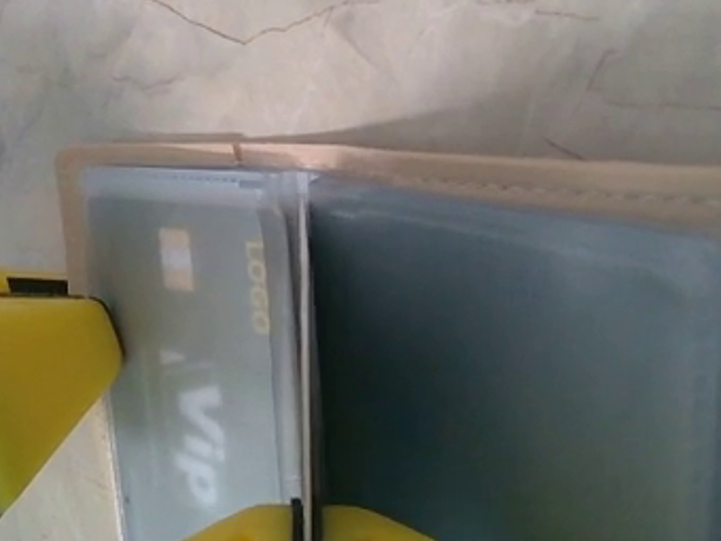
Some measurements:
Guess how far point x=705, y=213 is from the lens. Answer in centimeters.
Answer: 8.7
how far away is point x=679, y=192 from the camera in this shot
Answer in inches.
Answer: 3.5
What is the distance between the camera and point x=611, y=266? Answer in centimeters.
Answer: 9.4
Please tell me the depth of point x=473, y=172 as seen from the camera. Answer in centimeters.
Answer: 10.6
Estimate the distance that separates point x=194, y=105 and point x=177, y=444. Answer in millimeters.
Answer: 68
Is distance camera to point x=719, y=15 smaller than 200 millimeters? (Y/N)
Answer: Y
